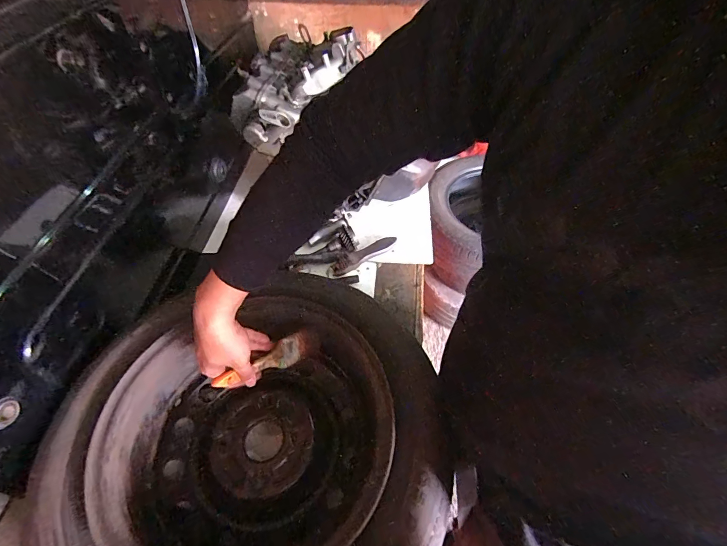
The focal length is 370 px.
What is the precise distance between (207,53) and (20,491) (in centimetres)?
96.2

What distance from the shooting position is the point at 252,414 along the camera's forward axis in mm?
593

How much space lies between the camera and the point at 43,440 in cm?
49.3

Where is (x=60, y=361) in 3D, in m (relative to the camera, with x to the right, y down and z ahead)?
(-0.425, 0.124, 0.521)

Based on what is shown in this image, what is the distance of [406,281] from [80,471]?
641 mm

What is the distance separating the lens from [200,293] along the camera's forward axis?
42.4 cm

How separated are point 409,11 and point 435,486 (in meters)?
1.072

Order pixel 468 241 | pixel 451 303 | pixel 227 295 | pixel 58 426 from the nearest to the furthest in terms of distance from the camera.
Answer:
pixel 227 295, pixel 58 426, pixel 468 241, pixel 451 303

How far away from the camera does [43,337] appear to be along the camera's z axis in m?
0.496

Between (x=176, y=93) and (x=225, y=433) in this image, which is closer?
(x=225, y=433)

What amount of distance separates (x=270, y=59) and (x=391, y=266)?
1.854 ft

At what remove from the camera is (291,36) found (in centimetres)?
105.4

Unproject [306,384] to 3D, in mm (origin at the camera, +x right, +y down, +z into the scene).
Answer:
(-95, 186, 621)

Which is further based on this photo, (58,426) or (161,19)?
(161,19)

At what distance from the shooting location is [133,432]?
0.519m

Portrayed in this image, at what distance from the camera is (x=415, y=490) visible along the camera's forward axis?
0.453 m

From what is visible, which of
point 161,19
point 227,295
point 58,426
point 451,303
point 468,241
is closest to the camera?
point 227,295

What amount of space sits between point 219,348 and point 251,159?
711 mm

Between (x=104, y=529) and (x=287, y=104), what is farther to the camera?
(x=287, y=104)

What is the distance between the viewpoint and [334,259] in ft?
2.906

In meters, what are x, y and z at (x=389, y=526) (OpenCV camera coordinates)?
(0.030, 0.294, 0.431)

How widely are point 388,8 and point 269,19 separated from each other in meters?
0.330

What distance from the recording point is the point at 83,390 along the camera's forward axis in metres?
0.522
